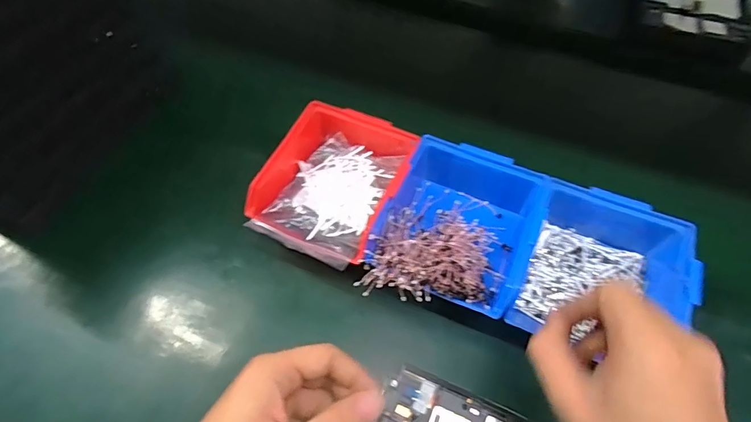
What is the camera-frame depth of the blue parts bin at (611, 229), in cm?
35.9
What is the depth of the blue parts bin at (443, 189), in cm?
38.4
